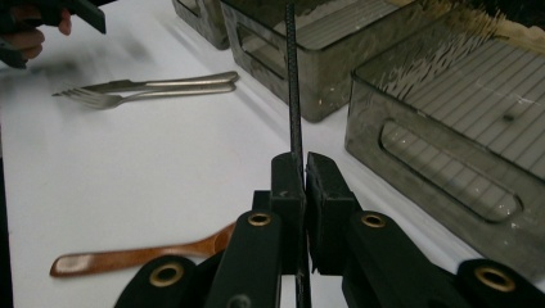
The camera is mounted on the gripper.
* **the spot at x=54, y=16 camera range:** 12.3 inches
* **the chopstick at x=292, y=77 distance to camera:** 5.3 inches
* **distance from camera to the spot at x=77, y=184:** 9.9 inches
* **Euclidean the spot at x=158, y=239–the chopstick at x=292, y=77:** 6.2 inches
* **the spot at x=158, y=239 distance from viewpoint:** 8.2 inches
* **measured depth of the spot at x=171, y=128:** 11.1 inches
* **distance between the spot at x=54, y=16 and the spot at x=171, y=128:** 7.7 inches
